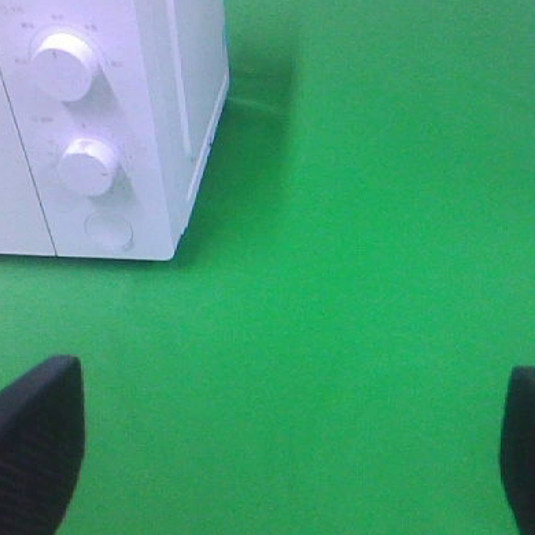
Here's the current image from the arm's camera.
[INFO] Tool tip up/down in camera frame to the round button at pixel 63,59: up
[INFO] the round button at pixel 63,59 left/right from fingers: left: 132 millimetres
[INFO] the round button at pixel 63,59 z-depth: 404 millimetres
